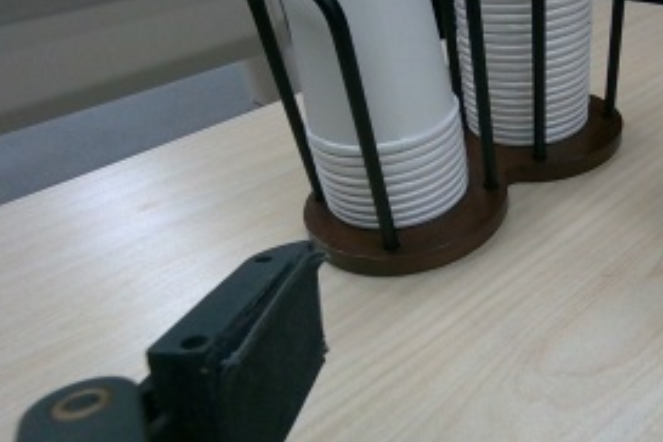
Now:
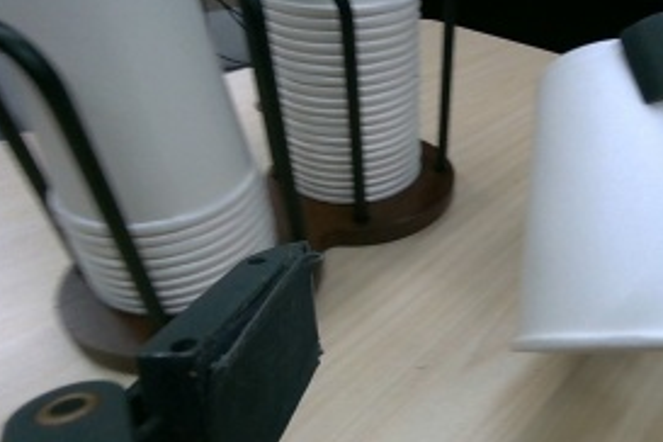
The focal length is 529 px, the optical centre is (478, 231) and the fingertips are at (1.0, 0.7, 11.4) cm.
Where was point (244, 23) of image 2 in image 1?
out of view
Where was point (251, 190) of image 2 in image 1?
[454, 122]
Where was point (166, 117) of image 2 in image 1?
[400, 53]
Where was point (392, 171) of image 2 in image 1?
[568, 113]
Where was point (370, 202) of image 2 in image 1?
[547, 143]
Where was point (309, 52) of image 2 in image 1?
[501, 4]
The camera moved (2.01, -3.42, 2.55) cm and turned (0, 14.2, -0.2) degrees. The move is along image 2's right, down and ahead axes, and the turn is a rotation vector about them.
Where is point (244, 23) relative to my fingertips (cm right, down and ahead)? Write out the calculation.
Same point in image 1: out of view, so can't triangulate
Depth: about 17.8 cm
Right of the camera: about -8.0 cm
Down from the camera: about -7.1 cm
From the fingertips = (right, down, depth) - fingertips = (-8.0, -7.1, 17.8) - (1.0, 0.7, 11.4) = (-9.0, -7.8, 6.4) cm
Between the fingers? no
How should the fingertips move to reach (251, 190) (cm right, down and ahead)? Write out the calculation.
Same point in image 1: (454, 122)
Lens distortion: small
Without the rotation = (454, 122) rotated by (0, -14.2, 0.2) degrees = (319, 117)
Parallax in y = 117 - 190 = -73 px
Pixels from centre = 117 - 231 = -114 px
Depth = (focal length * move down - pixels from centre * move ahead) / parallax = (529 * (-3.42) - (-114) * 2.55) / (-73) = (-1809.18 - (-290.7)) / (-73) = -1518.48 / (-73) = 20.8 cm
Right of the camera = (x - centre x) * depth / focal length = (251 - 478) * 20.8 / 529 = -8.9 cm
Down from the camera = (y - centre y) * depth / focal length = (190 - 231) * 20.8 / 529 = -1.6 cm
From the fingertips = (right, down, depth) - fingertips = (-8.9, -1.6, 20.8) - (1.0, 0.7, 11.4) = (-9.9, -2.3, 9.4) cm
Between the fingers? no
